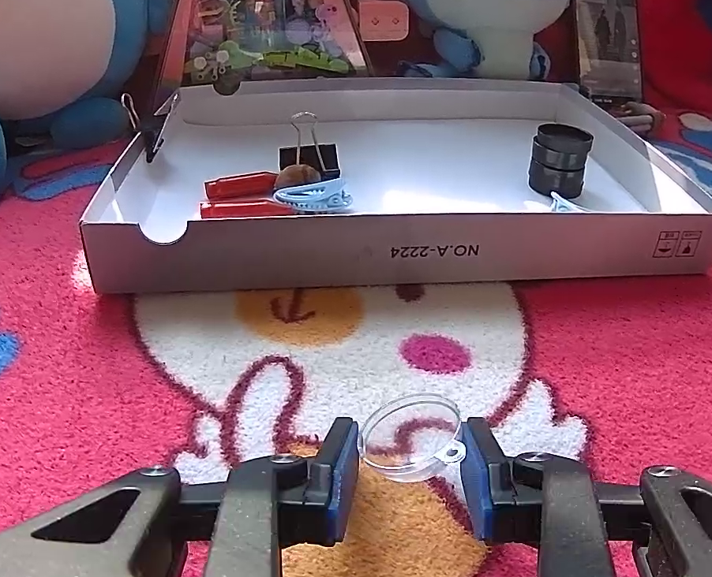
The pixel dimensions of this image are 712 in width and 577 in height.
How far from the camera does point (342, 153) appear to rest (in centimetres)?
36.9

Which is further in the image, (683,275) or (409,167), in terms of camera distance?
(409,167)

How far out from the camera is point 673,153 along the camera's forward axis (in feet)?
1.320

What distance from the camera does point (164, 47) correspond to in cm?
39.9

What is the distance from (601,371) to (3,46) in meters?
0.407

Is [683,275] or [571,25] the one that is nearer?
[683,275]

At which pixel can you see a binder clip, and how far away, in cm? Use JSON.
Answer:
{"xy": [306, 155], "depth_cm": 33.0}

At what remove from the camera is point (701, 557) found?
6.1 centimetres

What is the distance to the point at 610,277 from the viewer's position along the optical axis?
256 mm

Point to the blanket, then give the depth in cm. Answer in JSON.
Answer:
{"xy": [692, 359], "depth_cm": 21.1}

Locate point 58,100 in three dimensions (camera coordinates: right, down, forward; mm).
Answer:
(-219, -135, 376)

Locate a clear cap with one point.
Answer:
(410,448)

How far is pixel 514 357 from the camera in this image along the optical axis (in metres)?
0.213

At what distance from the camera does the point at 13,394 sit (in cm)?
19.1

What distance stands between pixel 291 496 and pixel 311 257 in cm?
14.3

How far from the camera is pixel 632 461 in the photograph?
0.564ft

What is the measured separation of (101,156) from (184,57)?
100 mm

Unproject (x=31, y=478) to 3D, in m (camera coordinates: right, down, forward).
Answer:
(-0.105, 0.060, 0.161)

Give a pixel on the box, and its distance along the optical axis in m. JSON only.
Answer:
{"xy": [399, 252], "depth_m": 0.238}

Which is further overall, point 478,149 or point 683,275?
point 478,149

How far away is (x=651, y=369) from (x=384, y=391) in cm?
10.5
